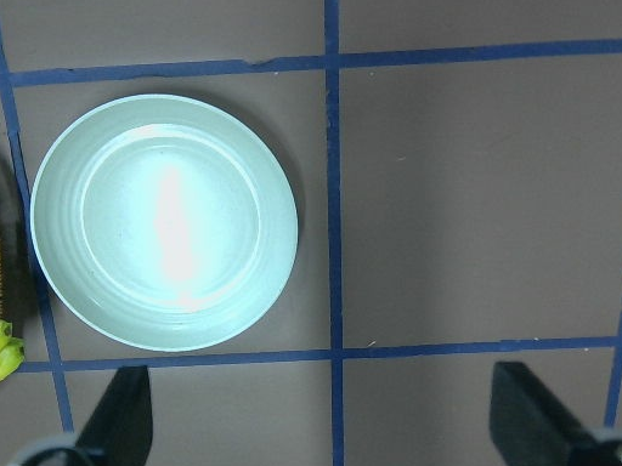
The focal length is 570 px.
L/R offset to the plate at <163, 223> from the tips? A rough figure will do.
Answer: 11 cm left
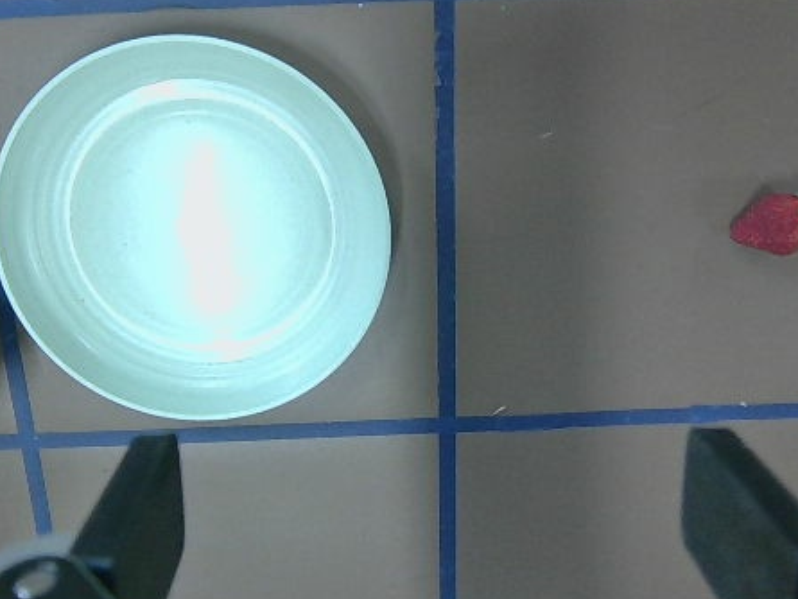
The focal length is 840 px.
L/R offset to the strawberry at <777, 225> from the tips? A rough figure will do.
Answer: 18 cm right
